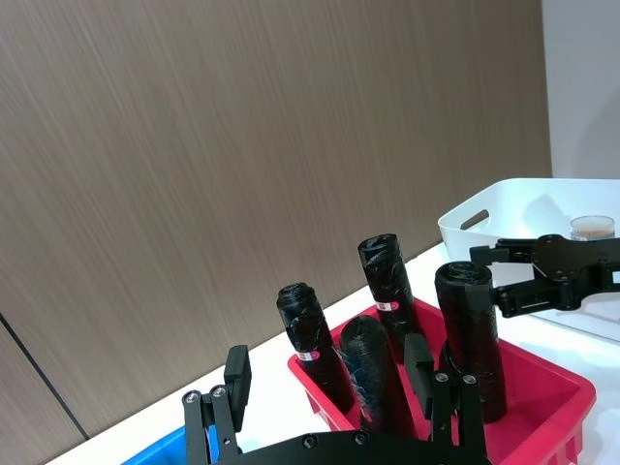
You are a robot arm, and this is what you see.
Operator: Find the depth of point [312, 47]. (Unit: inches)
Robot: It's about 22.0 inches away.
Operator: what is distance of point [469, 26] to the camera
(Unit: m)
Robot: Approximately 0.678 metres.
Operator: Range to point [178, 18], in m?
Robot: Depth: 0.475 metres.
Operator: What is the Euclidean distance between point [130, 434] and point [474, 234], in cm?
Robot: Roughly 52.6 centimetres.
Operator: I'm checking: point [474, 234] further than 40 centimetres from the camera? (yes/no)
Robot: Yes.
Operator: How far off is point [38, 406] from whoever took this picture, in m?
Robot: That's 0.480 metres.
